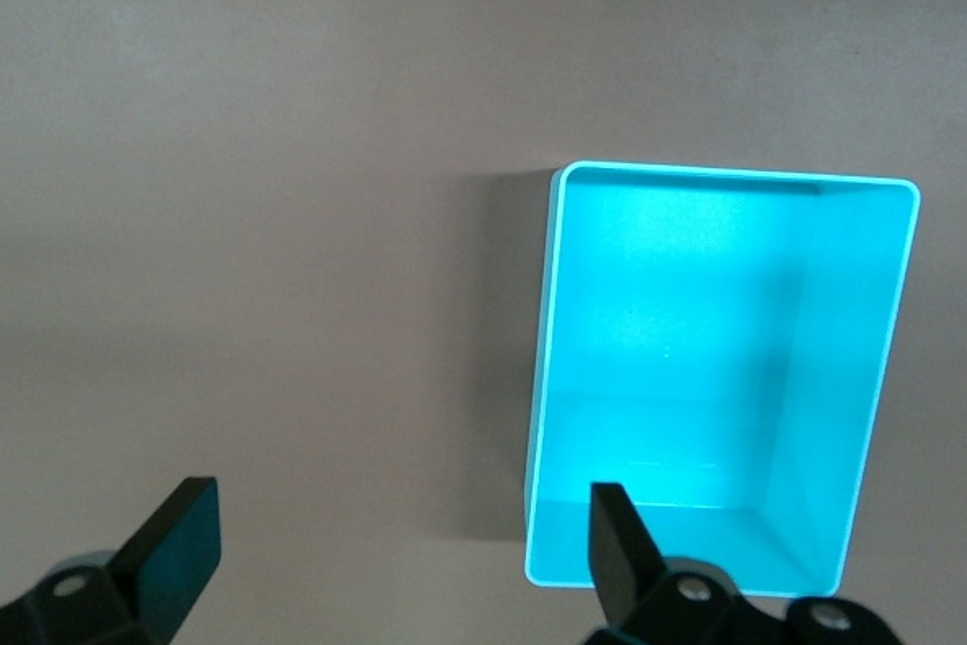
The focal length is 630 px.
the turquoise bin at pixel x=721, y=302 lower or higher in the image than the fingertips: higher
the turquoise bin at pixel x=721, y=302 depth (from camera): 20 inches
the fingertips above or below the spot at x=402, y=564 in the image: above
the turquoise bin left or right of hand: right
